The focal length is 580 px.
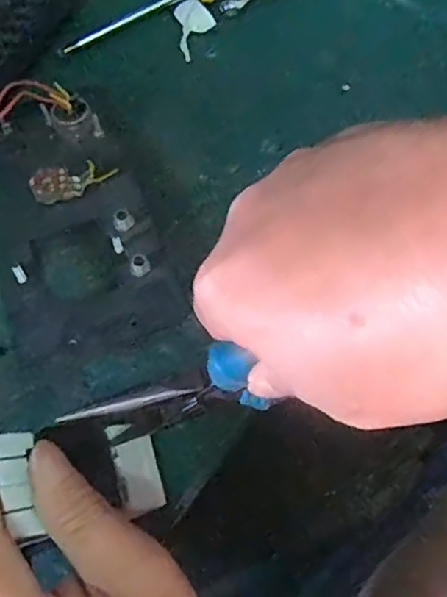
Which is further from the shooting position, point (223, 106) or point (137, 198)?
point (223, 106)

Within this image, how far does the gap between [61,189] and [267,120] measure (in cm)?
12.8

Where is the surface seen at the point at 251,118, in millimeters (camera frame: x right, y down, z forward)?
(17, -109, 347)

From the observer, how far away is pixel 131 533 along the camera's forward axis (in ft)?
0.669

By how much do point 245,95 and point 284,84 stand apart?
1.00 inches

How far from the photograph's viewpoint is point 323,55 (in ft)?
1.178

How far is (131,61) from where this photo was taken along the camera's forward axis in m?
0.362

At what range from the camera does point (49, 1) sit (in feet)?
1.193

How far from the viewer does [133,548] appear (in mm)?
199

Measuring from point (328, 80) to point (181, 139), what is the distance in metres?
0.099

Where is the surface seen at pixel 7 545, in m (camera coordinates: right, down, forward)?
(-0.067, 0.077, 0.186)

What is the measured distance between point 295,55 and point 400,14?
0.078 metres

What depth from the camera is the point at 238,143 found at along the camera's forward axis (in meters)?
0.341

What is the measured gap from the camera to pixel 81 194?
315 mm

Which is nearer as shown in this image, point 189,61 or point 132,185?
point 132,185

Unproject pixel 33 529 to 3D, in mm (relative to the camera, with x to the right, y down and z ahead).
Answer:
(-63, 77, 199)

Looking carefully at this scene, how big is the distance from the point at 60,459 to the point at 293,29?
0.294m

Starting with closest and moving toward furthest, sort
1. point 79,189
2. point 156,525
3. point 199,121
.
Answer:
point 156,525 < point 79,189 < point 199,121

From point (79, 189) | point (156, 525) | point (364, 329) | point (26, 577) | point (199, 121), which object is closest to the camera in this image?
point (364, 329)

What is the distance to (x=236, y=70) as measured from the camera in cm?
35.9

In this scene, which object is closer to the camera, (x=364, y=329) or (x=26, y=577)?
(x=364, y=329)

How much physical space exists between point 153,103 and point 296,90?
8.8cm

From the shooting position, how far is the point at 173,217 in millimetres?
313
